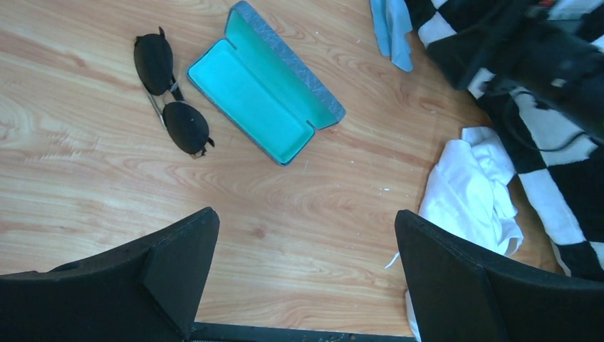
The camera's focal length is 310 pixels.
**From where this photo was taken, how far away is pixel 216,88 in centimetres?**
36.8

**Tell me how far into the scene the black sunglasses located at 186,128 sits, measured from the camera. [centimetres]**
33.2

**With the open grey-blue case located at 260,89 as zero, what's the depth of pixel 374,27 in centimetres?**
6.3

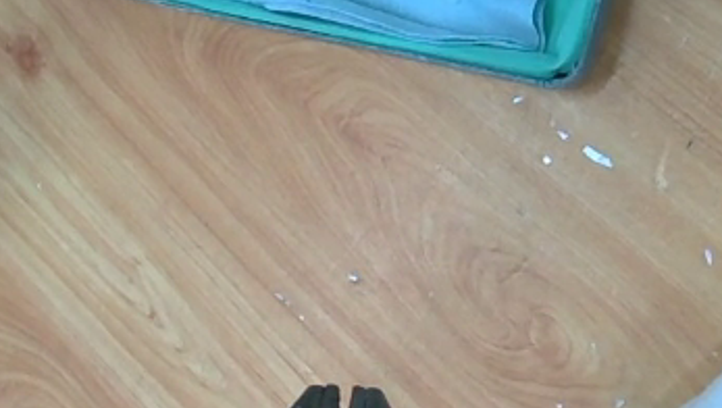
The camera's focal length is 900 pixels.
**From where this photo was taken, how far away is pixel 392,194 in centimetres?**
26.1

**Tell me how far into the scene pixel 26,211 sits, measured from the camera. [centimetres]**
31.9

